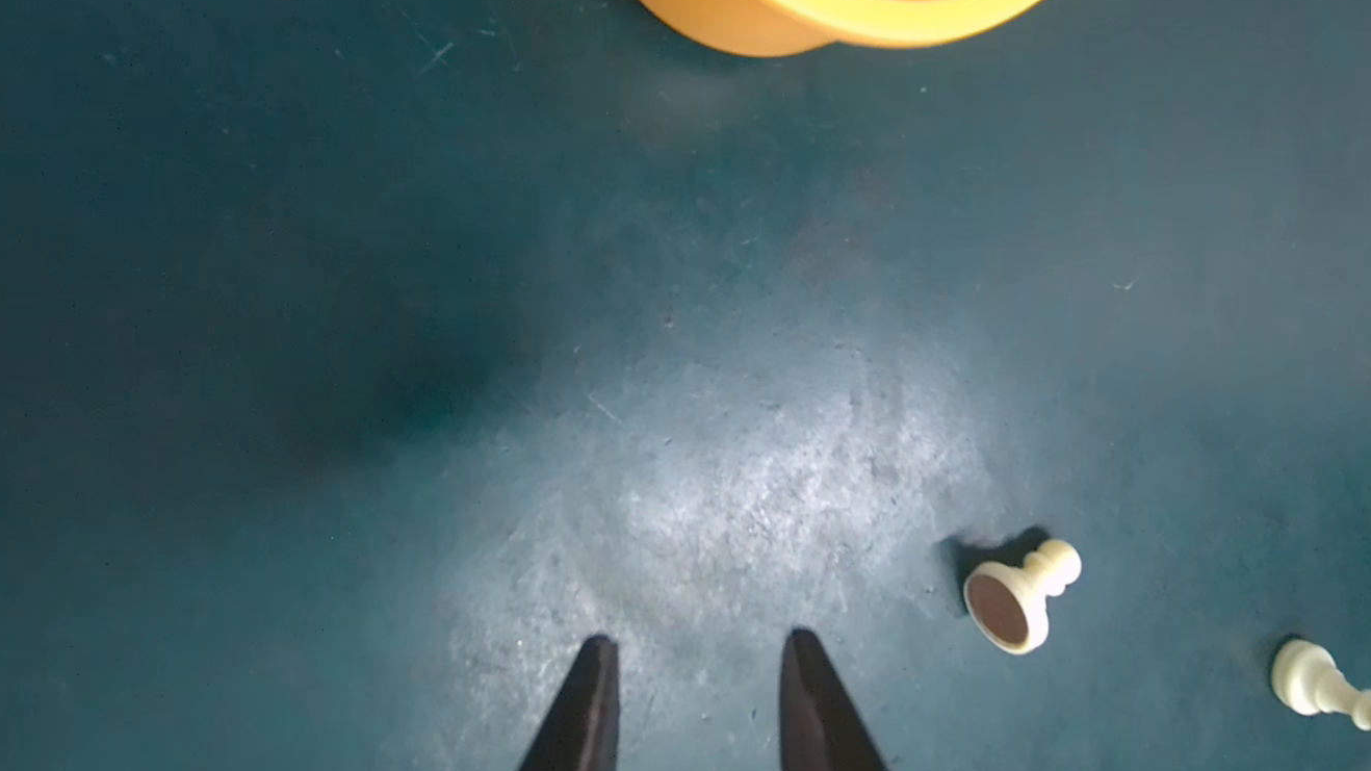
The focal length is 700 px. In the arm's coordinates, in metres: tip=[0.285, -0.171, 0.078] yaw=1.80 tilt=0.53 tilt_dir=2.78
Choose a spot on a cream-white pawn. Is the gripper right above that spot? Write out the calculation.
Cream-white pawn: pixel (1313, 688)
Going straight down, the gripper lands at: (608, 519)
Gap right in the image ~ 0.221 m
Gap up in the image ~ -0.072 m
Image right, in the arm's axes = (cos(yaw), sin(yaw)) = (cos(1.80), sin(1.80)) = (-0.227, 0.974)
Image up, in the arm's axes = (-sin(yaw), cos(yaw)) = (-0.974, -0.227)
Move = gap right * image right + gap up * image up = 0.221 * (-0.227, 0.974) + (-0.072) * (-0.974, -0.227) = (0.020, 0.232) m
Goal = tip + move = (0.285, -0.171) + (0.020, 0.232) = (0.305, 0.061) m
Distance to move = sqrt(0.020**2 + 0.232**2) = 0.233 m
Lined up (within 0.02 m)? 0.233 >= 0.02, so no
